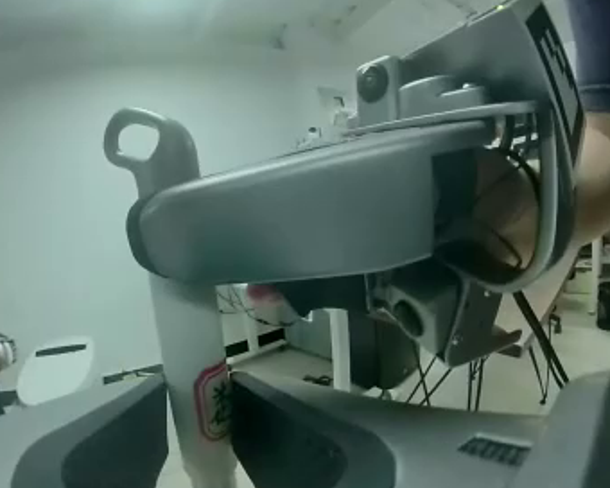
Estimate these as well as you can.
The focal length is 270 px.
Between point (x=408, y=40) and point (x=255, y=121), the nearer to the camera turns out to be point (x=255, y=121).
Along the camera's viewing axis, point (x=83, y=196) is 136 centimetres out.
Of point (x=237, y=24) and point (x=343, y=76), the one in front from the camera's view is point (x=237, y=24).
The estimated depth of point (x=122, y=239) from the camera is 153 centimetres.
The estimated depth of point (x=207, y=121) from the camera is 191 centimetres.
As the crow flies, point (x=408, y=40) to point (x=122, y=239) is 404 centimetres.
The distance from point (x=83, y=196) to point (x=343, y=76) is 272 centimetres.
